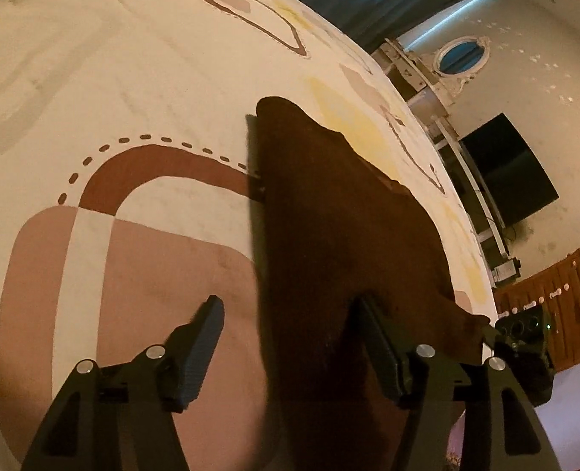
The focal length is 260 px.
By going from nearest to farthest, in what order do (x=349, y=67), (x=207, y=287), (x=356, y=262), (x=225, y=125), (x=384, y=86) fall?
(x=207, y=287) → (x=356, y=262) → (x=225, y=125) → (x=349, y=67) → (x=384, y=86)

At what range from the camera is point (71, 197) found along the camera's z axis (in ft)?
0.28

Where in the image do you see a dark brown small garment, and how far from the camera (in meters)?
(341, 246), 0.137 meters

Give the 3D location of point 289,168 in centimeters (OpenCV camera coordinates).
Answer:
(0.0, -3.9, 15.0)

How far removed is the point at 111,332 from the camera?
0.08m

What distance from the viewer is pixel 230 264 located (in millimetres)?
126

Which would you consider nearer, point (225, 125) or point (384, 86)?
point (225, 125)

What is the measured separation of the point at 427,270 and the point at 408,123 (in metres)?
0.72

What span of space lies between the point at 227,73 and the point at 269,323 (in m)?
0.22

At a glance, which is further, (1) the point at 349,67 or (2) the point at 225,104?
(1) the point at 349,67

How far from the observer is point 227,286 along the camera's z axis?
4.73 inches

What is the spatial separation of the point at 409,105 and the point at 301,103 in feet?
7.07

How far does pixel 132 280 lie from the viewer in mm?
92

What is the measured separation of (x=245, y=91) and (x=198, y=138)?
0.09 meters

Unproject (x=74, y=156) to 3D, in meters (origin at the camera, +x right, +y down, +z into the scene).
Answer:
(-0.105, -0.038, 0.091)

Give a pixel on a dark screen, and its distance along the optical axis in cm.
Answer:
(507, 169), 132.0 cm

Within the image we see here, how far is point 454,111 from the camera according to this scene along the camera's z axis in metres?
1.83

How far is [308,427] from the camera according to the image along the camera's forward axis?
0.10 m

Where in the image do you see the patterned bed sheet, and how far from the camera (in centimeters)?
[115, 75], 12.3 centimeters

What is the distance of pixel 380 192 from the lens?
0.22 meters
